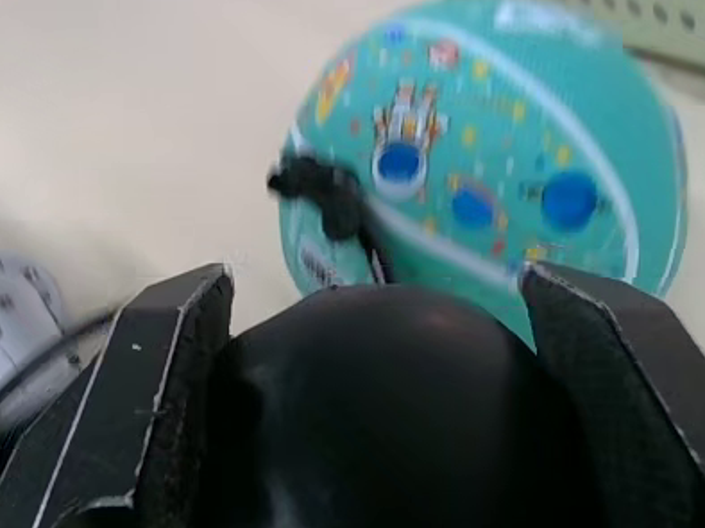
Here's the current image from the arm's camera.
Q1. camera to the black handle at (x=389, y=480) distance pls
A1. 2.8 in.

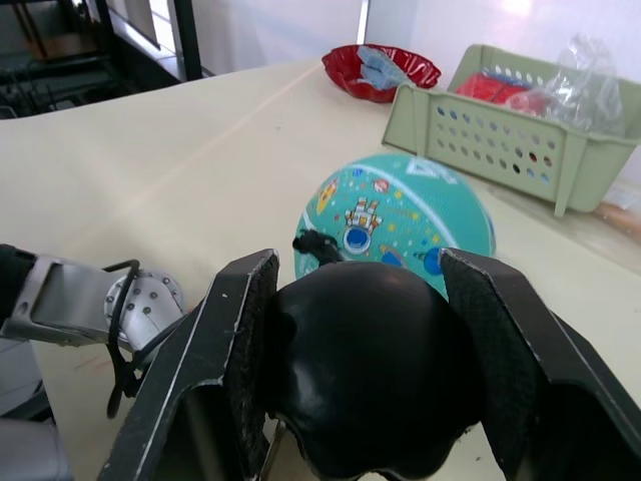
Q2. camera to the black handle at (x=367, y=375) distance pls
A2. 2.7 in.

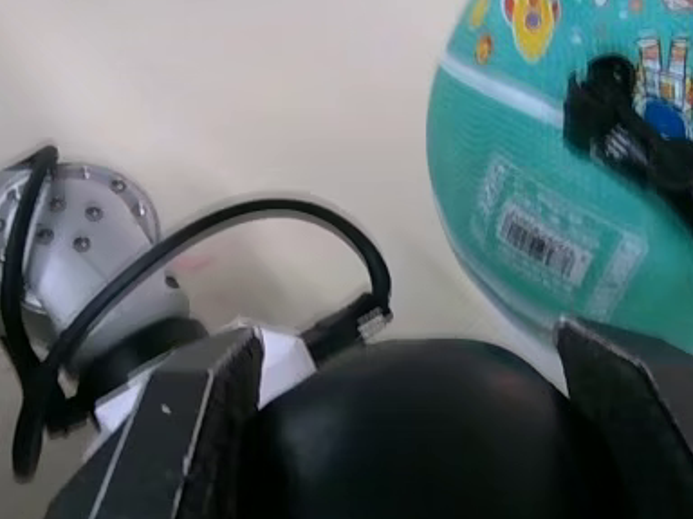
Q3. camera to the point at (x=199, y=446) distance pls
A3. 2.6 in.

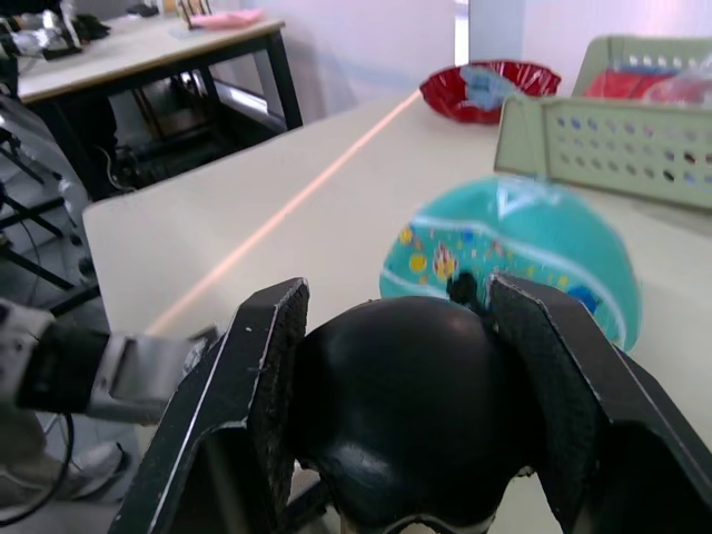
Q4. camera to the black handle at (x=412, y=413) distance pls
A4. 2.7 in.

